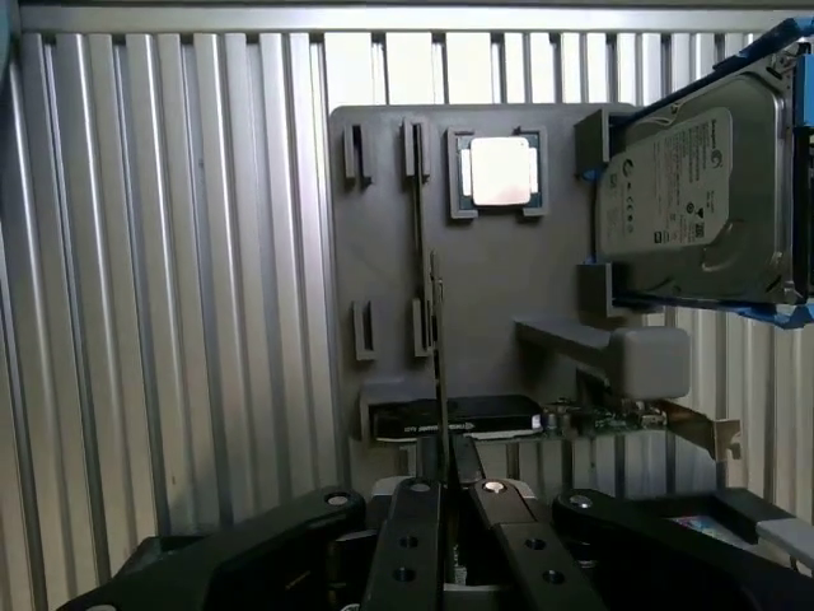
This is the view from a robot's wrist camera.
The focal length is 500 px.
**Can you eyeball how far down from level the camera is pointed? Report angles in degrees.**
82

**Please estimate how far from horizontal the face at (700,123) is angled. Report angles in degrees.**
88

